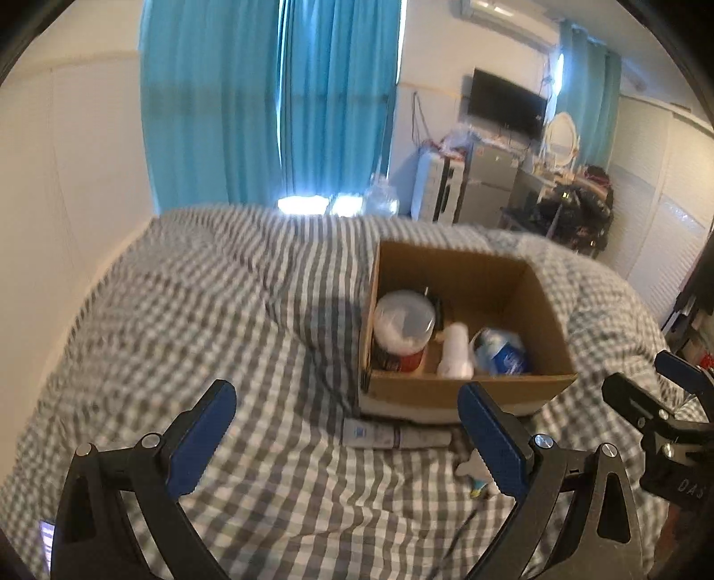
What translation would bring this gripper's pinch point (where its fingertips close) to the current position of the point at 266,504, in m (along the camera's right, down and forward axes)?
(-0.057, 0.108, 0.021)

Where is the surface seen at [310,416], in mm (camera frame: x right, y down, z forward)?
(-34, 107, 246)

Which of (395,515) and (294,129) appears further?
(294,129)

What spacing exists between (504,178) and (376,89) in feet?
4.00

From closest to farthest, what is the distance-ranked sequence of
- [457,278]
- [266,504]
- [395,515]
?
[266,504] → [395,515] → [457,278]

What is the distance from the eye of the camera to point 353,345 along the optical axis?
338mm

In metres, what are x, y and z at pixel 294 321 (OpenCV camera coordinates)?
(-0.067, 0.022, 0.353)

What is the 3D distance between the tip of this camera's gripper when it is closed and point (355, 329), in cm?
22.5

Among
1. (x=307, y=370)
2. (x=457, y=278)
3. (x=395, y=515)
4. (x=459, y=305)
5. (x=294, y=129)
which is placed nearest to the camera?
(x=395, y=515)

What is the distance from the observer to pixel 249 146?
1437mm

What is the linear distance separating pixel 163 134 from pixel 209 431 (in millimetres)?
1092

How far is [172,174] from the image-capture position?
815mm

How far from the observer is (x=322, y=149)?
203.6 centimetres

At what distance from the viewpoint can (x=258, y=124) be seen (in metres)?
1.50

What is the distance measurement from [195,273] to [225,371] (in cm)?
18.0

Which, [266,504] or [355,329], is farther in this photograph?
[355,329]

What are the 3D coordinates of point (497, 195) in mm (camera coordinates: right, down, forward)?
(1147, -835, 1737)

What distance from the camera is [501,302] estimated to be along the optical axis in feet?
1.21

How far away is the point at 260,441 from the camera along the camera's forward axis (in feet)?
0.63

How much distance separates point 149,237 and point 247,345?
0.41 meters

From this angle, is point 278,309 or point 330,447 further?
point 278,309

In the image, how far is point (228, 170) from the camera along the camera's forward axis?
1257 mm

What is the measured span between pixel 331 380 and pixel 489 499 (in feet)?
0.72

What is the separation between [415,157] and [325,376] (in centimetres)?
220.1

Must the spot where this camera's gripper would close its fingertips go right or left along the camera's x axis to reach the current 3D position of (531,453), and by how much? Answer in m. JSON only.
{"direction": "right", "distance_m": 0.054}

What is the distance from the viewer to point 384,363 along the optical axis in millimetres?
301

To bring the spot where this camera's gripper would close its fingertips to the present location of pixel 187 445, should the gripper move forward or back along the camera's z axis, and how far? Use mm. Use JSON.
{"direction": "back", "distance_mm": 66}
